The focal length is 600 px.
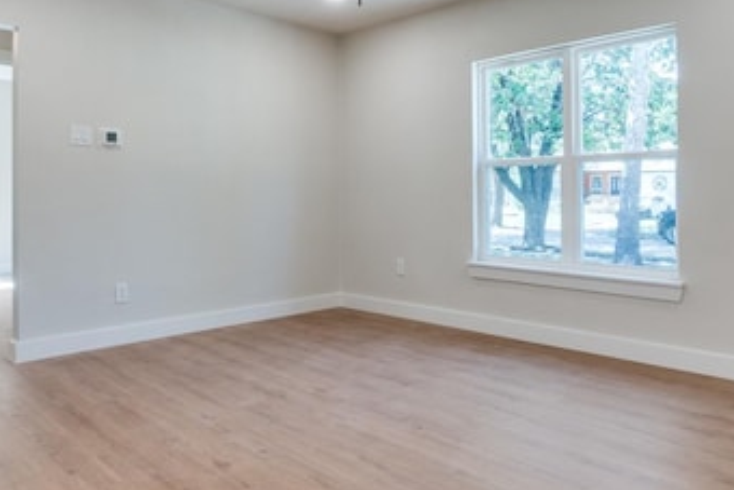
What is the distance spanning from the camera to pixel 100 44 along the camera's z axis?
4.36 metres

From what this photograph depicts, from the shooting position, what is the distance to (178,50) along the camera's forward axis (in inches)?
185

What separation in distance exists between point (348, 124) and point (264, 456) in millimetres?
3711

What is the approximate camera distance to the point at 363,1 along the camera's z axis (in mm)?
4635

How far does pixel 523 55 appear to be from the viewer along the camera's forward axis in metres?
4.26

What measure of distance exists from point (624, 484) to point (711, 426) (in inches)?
30.5

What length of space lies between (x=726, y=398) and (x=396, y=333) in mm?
2344

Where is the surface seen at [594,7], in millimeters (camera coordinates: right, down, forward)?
(1511, -1573, 3753)

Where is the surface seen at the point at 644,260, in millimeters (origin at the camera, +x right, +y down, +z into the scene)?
(1784, 91, 3724)

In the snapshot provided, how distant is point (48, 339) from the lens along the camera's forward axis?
168 inches

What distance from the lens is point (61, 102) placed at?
13.9ft

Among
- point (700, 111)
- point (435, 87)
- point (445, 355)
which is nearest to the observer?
point (700, 111)

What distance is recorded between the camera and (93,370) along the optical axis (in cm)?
396

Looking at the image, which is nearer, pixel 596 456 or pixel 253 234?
pixel 596 456

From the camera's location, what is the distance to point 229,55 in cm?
497

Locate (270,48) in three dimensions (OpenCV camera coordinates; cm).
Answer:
(-81, -171, 522)

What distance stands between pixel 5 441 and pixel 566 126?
363 cm

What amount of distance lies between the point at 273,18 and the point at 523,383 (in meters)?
3.67

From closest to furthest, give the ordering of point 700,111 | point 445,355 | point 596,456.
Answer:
point 596,456 < point 700,111 < point 445,355

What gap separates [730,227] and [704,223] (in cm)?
14

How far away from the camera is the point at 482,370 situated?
3.68 m

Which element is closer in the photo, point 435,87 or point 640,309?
point 640,309

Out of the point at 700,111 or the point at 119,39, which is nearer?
the point at 700,111
